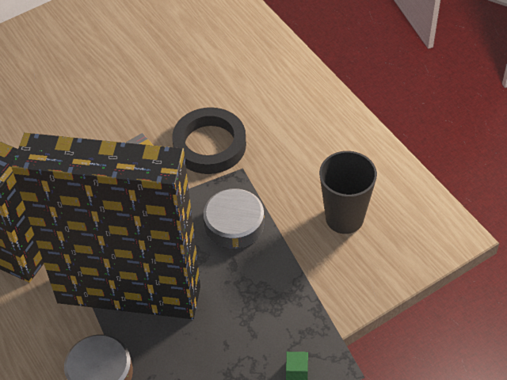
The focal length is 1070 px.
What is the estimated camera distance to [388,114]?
8.595 ft

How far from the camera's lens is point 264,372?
1.40m

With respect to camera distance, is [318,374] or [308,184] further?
[308,184]

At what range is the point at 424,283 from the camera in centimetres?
147.1

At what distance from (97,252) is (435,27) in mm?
1570

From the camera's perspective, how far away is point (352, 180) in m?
1.51

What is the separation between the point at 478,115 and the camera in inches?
102.81

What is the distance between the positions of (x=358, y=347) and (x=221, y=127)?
0.78 metres

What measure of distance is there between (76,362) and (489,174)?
4.574ft

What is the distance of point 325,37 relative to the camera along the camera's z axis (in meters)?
2.78

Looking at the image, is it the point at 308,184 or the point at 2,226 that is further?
the point at 308,184

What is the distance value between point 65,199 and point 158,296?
8.64 inches

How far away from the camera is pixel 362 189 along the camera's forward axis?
151.2 centimetres

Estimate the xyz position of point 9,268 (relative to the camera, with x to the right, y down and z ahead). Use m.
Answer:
(-0.336, 0.109, 1.482)

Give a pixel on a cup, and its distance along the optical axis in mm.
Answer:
[346, 180], 1516 mm

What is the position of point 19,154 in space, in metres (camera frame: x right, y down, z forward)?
(-0.268, -0.040, 1.232)

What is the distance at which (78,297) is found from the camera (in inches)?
56.80

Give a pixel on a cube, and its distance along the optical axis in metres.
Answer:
(296, 366), 1.370 metres
